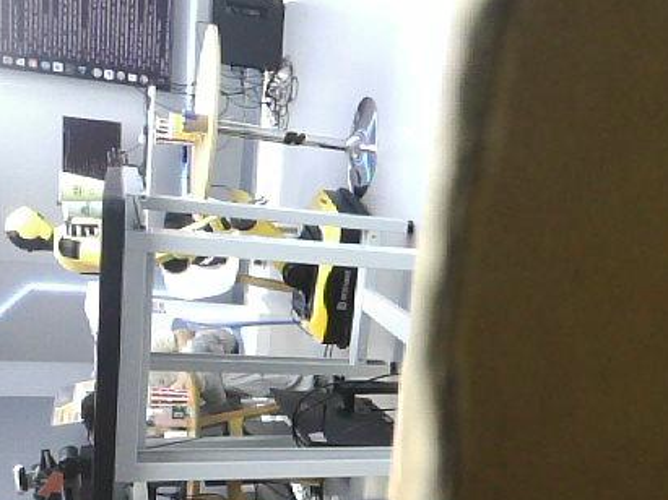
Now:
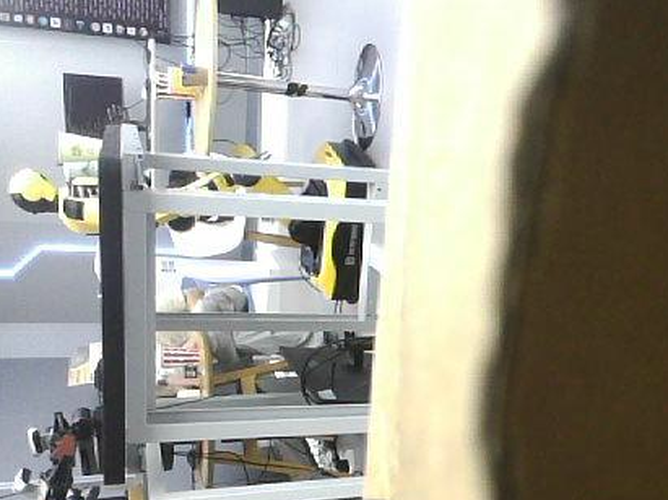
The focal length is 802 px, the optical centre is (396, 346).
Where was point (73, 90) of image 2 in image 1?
[72, 132]
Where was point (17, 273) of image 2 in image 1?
[5, 311]
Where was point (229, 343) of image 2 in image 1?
[218, 384]
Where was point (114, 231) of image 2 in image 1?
[114, 269]
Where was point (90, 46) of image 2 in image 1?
[90, 91]
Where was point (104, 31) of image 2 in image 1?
[105, 77]
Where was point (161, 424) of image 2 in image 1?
[150, 463]
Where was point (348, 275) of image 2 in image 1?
[340, 319]
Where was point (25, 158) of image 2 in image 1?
[23, 197]
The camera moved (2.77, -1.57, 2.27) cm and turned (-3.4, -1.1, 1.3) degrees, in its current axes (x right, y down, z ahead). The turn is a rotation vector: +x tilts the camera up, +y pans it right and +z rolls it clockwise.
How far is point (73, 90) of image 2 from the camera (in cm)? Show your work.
Same point in image 1: (72, 132)
Lens distortion: small
Without the rotation = (72, 132) rotated by (3.4, 1.1, -1.3) degrees = (79, 89)
Parallax in x = 79 - 73 = 6 px, too small to triangulate
Depth by eye ≈ 494.9 cm
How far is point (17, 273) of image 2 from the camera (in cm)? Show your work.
Same point in image 1: (5, 311)
Lens distortion: small
Without the rotation = (5, 311) rotated by (3.4, 1.1, -1.3) degrees = (21, 272)
Parallax in x = 21 - 17 = 4 px, too small to triangulate
Depth by eye ≈ 531.7 cm
